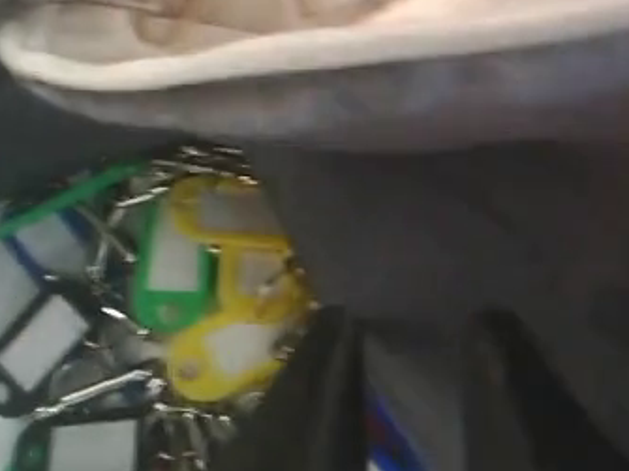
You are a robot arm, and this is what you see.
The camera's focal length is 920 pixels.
<question>Say the depth of the key tags at pixel (x=162, y=308). A rough figure will do.</question>
<answer>Roughly 0.29 m</answer>
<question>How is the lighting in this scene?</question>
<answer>Dim, with dark shadowy areas</answer>
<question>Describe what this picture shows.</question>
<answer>A blurry close-up shows a pile of colourful key tags with metal rings, partly hidden by dark shapes and a fabric-like item with a pale edge across the top.</answer>
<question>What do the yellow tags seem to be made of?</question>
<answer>They seem to be made of plastic.</answer>
